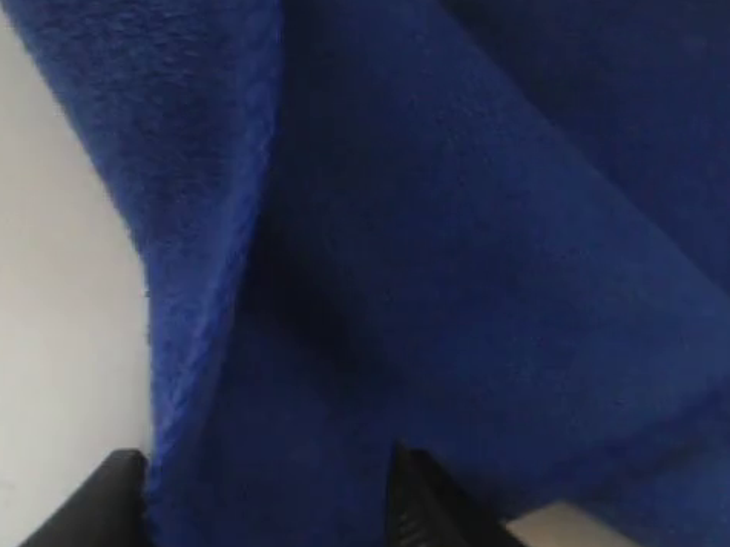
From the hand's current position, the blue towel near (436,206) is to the right.
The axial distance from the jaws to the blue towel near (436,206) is 2.4 centimetres.
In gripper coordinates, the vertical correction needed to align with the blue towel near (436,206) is 4.3 centimetres up.
